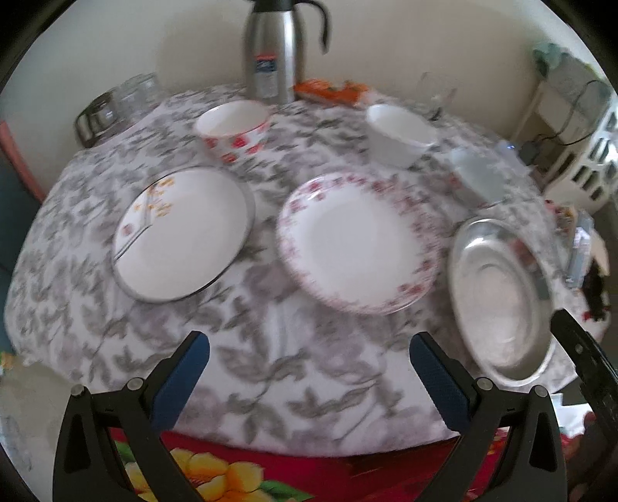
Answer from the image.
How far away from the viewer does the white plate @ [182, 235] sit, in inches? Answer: 10.2in
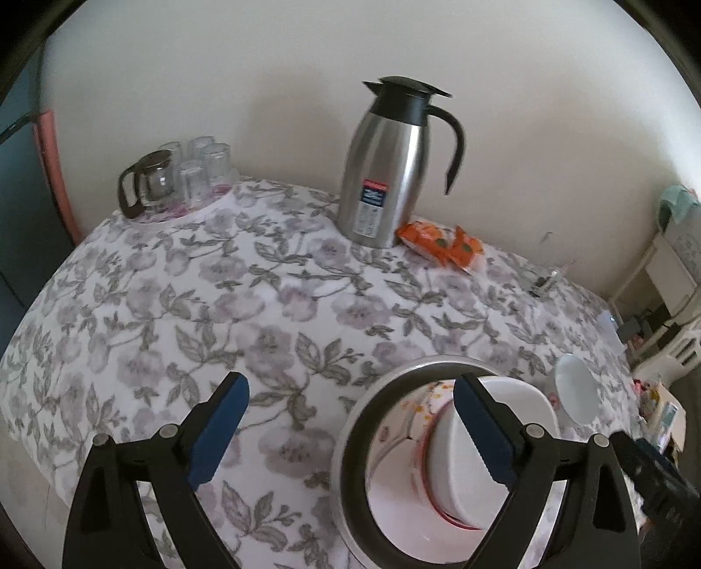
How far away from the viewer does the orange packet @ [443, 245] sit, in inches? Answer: 16.8in
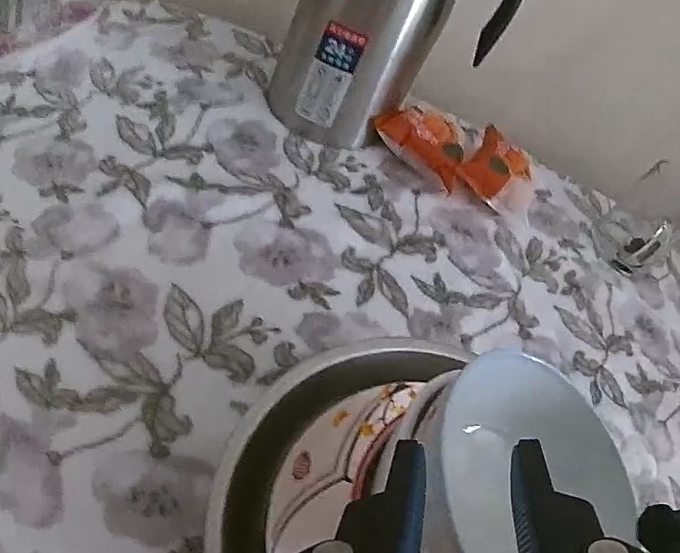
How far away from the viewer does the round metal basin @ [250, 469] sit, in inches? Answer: 8.8in
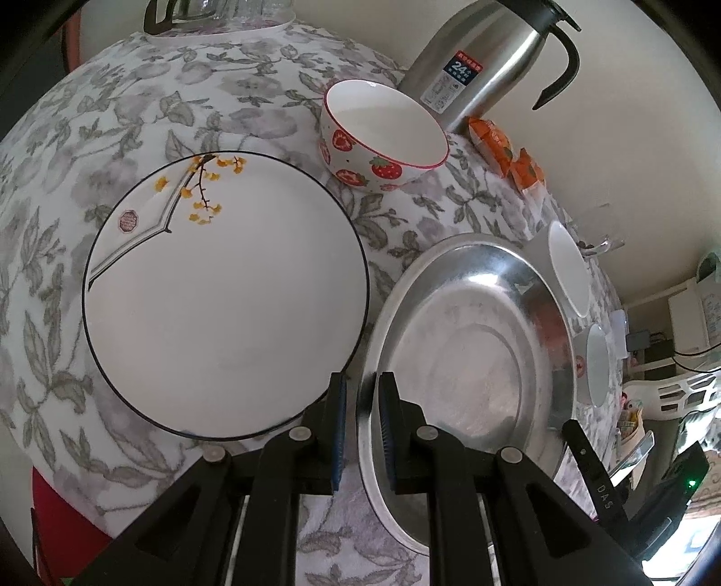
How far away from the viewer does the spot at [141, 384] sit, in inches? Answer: 4.7in
